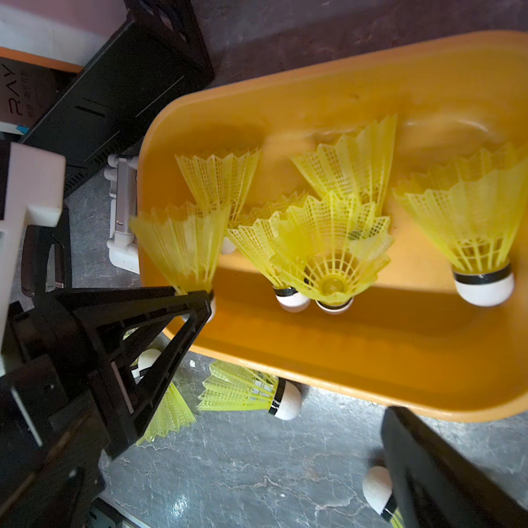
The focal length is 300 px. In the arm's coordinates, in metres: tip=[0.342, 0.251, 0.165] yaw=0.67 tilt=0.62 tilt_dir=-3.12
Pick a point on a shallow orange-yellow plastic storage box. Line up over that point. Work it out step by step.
Shallow orange-yellow plastic storage box: at (429, 353)
Going straight down, the gripper lands at: (339, 312)
Offset right in the image ≈ 0.058 m
Offset up in the image ≈ -0.013 m
Image right, in the arm's axes = (cos(yaw), sin(yaw)) = (cos(0.67), sin(0.67)) = (0.784, 0.621)
Image up, in the arm's axes = (-sin(yaw), cos(yaw)) = (-0.621, 0.784)
Move = offset right · image right + offset up · image up = 0.058 · (0.784, 0.621) + (-0.013) · (-0.621, 0.784) = (0.054, 0.026) m
Target = tip + move = (0.342, 0.251) + (0.054, 0.026) = (0.396, 0.277) m
Length of the move = √(0.054² + 0.026²) = 0.060 m
Already lined up (within 0.02 m)? 0.060 ≥ 0.02, so no
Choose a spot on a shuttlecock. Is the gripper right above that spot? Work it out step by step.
Shuttlecock: at (464, 200)
Going straight down, the gripper lands at: (339, 312)
Offset right in the image ≈ 0.064 m
Offset up in the image ≈ 0.073 m
Image right, in the arm's axes = (cos(yaw), sin(yaw)) = (cos(0.67), sin(0.67)) = (0.784, 0.621)
Image up, in the arm's axes = (-sin(yaw), cos(yaw)) = (-0.621, 0.784)
Move = offset right · image right + offset up · image up = 0.064 · (0.784, 0.621) + 0.073 · (-0.621, 0.784) = (0.005, 0.097) m
Target = tip + move = (0.342, 0.251) + (0.005, 0.097) = (0.347, 0.348) m
Length of the move = √(0.005² + 0.097²) = 0.097 m
Lined up (within 0.02 m)? 0.097 ≥ 0.02, so no
